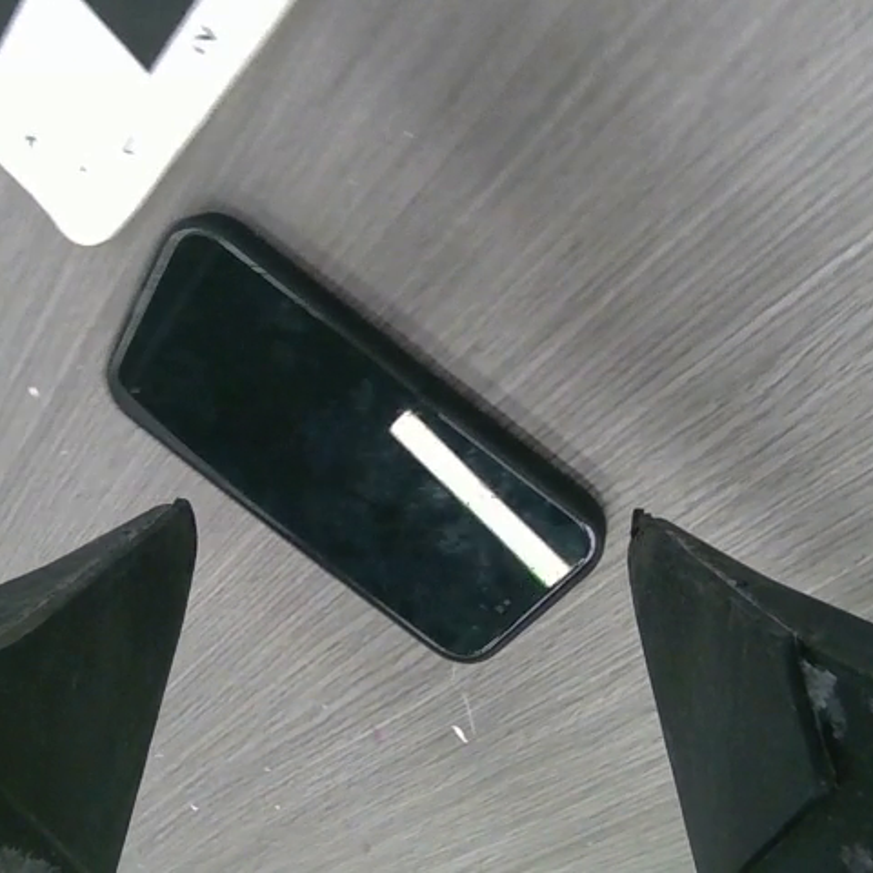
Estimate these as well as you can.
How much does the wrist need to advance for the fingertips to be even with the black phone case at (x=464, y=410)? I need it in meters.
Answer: around 0.062 meters
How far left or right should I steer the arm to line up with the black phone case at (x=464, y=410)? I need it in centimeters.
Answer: right by 1.4 centimeters
